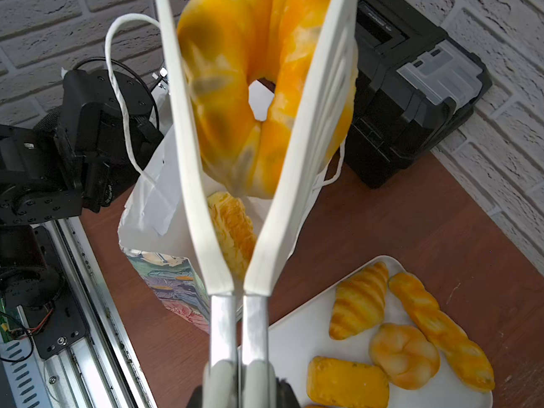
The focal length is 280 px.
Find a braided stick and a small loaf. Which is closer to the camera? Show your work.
Braided stick: pixel (439, 331), depth ≈ 44.0 cm
Small loaf: pixel (347, 385), depth ≈ 39.3 cm
Depths: 39.3 < 44.0
Answer: small loaf
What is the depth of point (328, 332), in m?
0.458
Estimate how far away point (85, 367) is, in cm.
41.4
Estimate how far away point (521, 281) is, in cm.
52.3
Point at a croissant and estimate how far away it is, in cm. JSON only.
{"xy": [359, 301], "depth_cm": 43.6}
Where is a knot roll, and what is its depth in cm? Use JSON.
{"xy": [403, 356], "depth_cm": 42.1}
